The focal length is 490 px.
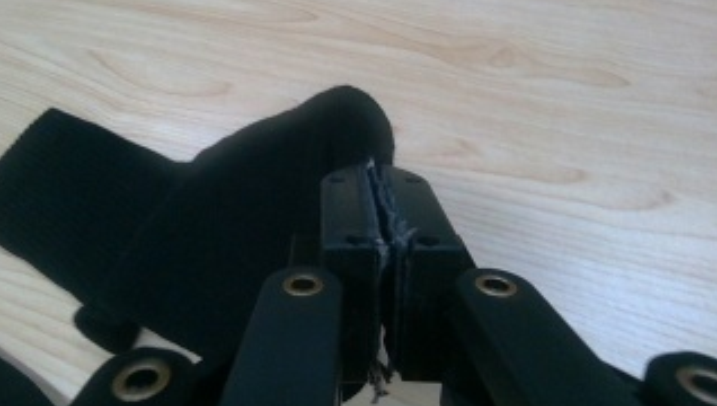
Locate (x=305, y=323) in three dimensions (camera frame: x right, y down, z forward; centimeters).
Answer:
(-0.7, 1.6, 6.4)

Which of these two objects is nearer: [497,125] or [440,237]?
[440,237]

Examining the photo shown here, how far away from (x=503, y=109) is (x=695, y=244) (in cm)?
9.4

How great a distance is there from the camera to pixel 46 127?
242 mm

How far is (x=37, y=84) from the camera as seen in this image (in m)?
0.266

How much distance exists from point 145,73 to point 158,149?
0.186 feet

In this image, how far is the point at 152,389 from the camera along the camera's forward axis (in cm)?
5.6

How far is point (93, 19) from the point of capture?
11.40 inches

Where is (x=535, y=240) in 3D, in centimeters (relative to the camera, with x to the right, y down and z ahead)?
(7.1, 1.5, 20.5)

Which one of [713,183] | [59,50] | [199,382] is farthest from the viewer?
[59,50]

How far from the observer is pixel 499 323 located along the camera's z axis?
65 millimetres

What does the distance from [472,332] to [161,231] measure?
168 mm

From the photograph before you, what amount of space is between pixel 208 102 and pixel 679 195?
0.220 m

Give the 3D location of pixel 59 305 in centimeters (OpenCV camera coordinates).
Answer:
(-12.8, 4.4, 20.2)

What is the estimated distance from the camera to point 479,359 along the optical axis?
65 mm

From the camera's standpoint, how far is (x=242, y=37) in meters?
0.272

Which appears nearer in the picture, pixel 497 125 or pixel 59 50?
pixel 497 125

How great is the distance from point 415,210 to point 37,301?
0.194m

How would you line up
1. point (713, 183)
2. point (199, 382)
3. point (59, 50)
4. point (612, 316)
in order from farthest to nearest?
point (59, 50) → point (713, 183) → point (612, 316) → point (199, 382)

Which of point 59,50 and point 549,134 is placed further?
point 59,50

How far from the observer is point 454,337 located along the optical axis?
0.245 ft

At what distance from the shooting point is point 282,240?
0.643 feet

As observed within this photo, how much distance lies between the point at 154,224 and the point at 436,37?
0.563ft
